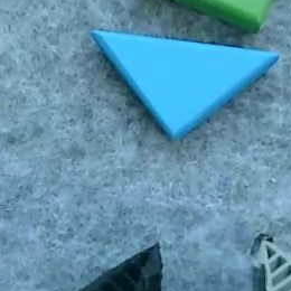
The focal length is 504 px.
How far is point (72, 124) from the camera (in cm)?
12.9
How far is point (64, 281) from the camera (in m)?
0.126
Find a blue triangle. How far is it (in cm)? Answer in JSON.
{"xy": [182, 77], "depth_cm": 12.2}
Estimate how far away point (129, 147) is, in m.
0.129
